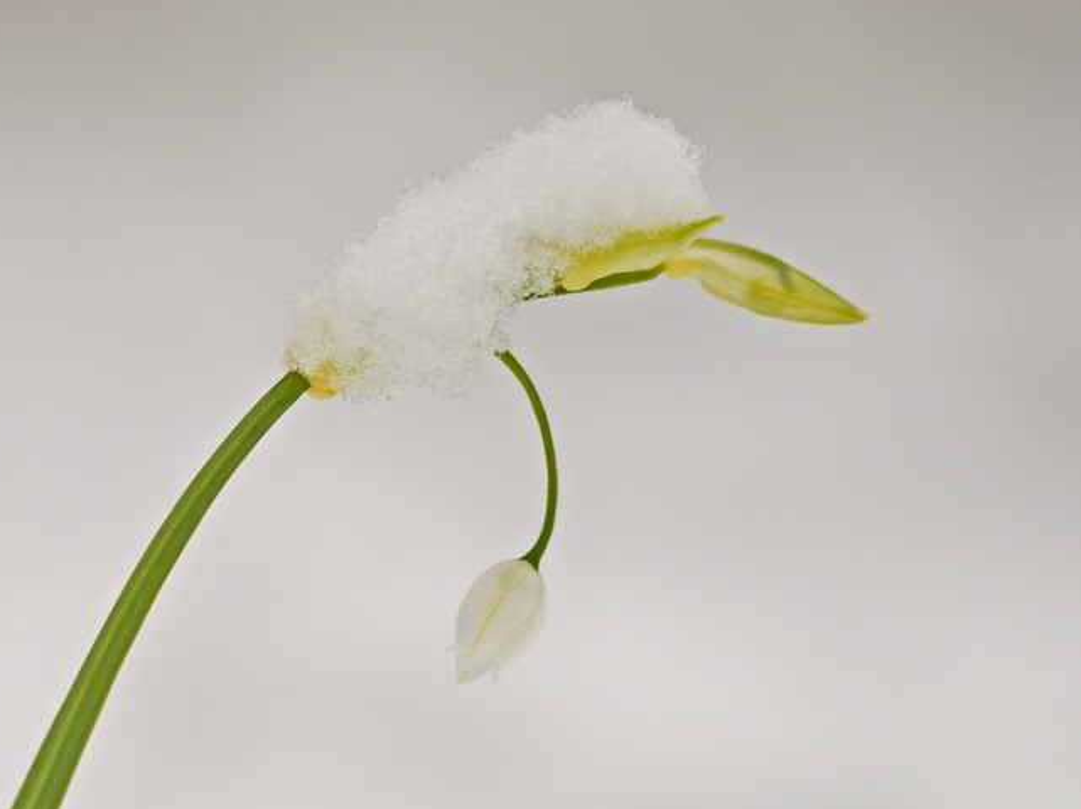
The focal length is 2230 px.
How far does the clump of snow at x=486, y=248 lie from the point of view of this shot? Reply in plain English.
About 17.2cm from the camera.
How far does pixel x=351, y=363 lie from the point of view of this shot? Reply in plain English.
About 17.5cm from the camera.
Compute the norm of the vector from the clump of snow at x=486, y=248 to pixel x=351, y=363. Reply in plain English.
It comes to 1.4cm.
